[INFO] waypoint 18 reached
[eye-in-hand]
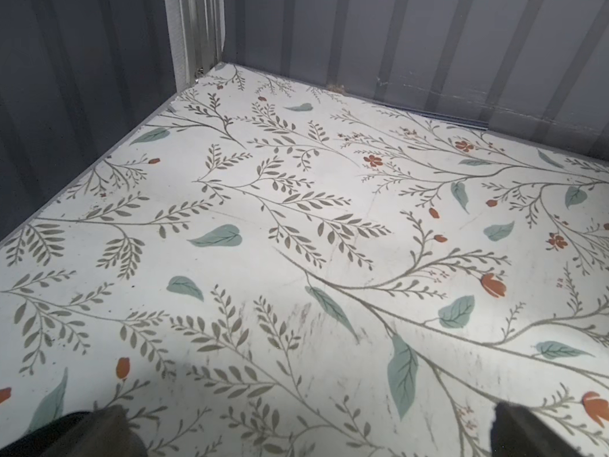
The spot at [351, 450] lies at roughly 174 millimetres from the camera.
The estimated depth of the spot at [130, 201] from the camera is 257 millimetres.
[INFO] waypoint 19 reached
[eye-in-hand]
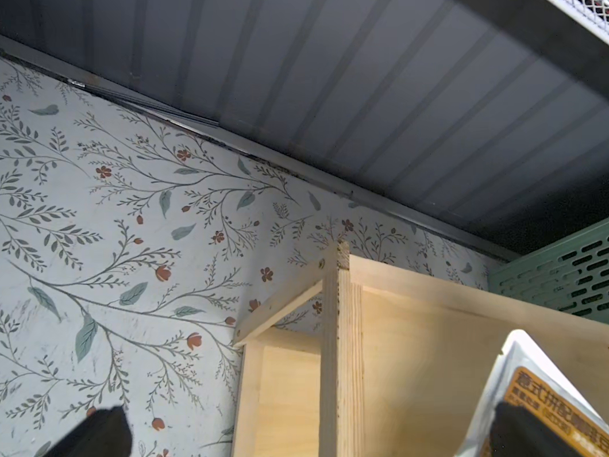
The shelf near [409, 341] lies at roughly 240 millimetres from the camera.
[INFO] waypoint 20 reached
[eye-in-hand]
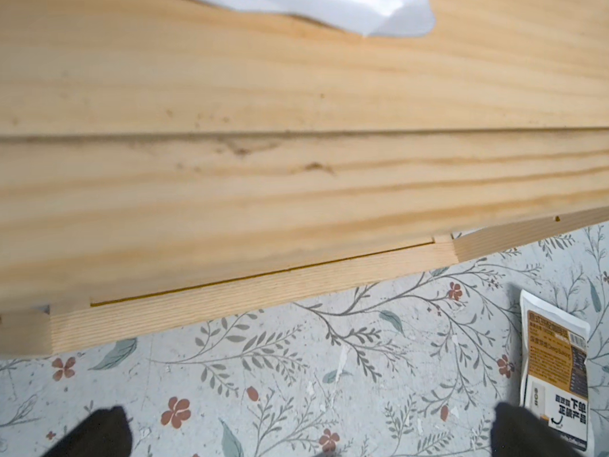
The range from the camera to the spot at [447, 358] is 325 millimetres.
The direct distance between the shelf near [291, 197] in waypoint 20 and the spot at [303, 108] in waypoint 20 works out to 17 millimetres.
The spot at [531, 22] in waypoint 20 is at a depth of 112 millimetres.
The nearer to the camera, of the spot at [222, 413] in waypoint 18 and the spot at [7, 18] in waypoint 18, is the spot at [222, 413] in waypoint 18.
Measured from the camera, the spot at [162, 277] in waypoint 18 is 221 millimetres away.
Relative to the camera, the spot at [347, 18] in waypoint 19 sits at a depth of 393 millimetres.
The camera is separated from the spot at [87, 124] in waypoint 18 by 315 millimetres.
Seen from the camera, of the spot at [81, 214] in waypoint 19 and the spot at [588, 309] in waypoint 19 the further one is the spot at [588, 309] in waypoint 19.
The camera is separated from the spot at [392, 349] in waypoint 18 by 207 millimetres.
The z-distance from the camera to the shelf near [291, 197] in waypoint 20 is 65 millimetres.
